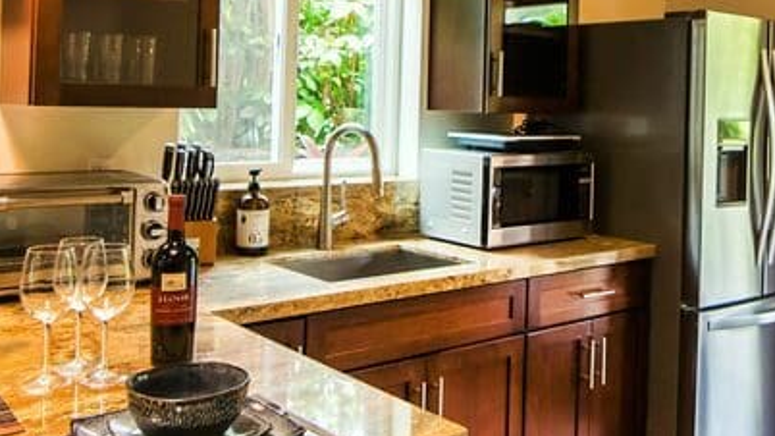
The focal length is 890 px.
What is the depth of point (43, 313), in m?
1.523
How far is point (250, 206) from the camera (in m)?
2.752
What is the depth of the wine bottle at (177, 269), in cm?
150.4
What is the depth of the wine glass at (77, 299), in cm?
152.4
